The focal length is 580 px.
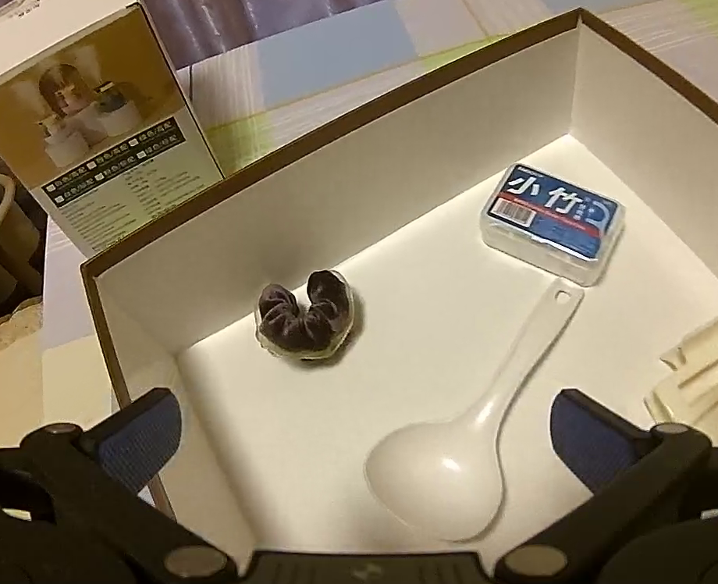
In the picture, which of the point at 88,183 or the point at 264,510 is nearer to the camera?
the point at 264,510

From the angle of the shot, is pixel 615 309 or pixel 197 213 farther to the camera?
pixel 615 309

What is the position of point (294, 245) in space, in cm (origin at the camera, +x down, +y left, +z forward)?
(-2.8, 4.0, 35.6)

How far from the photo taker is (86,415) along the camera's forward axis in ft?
1.217

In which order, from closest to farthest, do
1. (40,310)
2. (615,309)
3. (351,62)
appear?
(615,309)
(351,62)
(40,310)

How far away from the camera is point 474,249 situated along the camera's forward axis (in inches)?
15.03

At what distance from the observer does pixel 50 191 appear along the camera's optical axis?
1.211 ft

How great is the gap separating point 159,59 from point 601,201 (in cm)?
29.8

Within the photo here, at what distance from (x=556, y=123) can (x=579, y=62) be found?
0.056 m

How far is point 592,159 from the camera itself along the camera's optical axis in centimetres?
40.0

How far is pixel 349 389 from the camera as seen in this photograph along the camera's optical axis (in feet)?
1.149

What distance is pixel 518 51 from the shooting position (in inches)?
12.72

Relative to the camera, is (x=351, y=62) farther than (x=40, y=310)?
No

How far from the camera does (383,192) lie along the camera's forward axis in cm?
36.1

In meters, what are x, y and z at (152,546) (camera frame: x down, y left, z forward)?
(0.032, 0.026, 0.065)

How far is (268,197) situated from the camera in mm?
316

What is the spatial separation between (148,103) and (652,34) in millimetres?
447

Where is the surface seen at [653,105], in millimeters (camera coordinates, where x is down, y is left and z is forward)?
(-112, -181, 311)

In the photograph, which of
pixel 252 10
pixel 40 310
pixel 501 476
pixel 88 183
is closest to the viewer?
pixel 501 476

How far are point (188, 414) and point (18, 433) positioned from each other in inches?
20.27

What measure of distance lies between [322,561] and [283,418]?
292mm

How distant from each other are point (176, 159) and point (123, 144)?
0.044 m

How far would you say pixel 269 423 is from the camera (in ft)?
1.141
